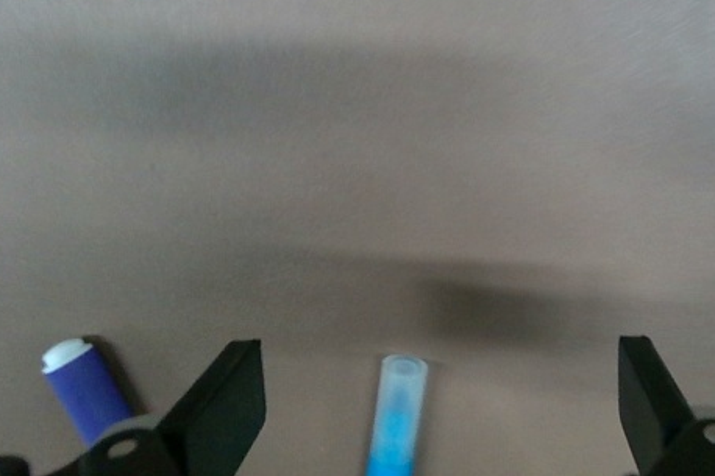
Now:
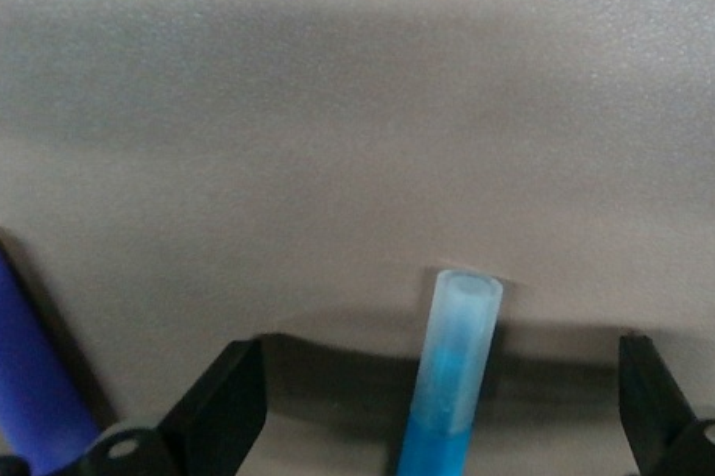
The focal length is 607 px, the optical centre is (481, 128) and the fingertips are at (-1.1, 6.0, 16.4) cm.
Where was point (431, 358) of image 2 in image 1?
[381, 417]
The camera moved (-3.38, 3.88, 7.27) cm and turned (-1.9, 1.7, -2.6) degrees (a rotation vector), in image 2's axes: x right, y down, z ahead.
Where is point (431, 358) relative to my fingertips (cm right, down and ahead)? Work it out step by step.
Same point in image 1: (381, 417)
Lens distortion: small
Corrected for the turn = (381, 417) rotated by (1.9, -1.7, 2.6) degrees = (352, 389)
Shift in x = 352 - 431 = -79 px
Pixels from centre = 352 - 481 = -129 px
Depth = (focal length · move right - pixels from centre · move ahead) / shift = (607 · (-3.38) - (-129) · 7.27) / (-79) = (-2051.66 - (-937.83)) / (-79) = -1113.83 / (-79) = 14.1 cm
Right of the camera = (x - centre x) · depth / focal length = (431 - 481) · 14.1 / 607 = -1.2 cm
Down from the camera = (y - centre y) · depth / focal length = (358 - 128) · 14.1 / 607 = 5.3 cm
From the fingertips = (right, down, depth) - fingertips = (-1.2, 5.3, 14.1) - (-1.1, 6.0, 16.4) = (-0.1, -0.7, -2.3) cm
Would closing now pinch that exact spot? yes
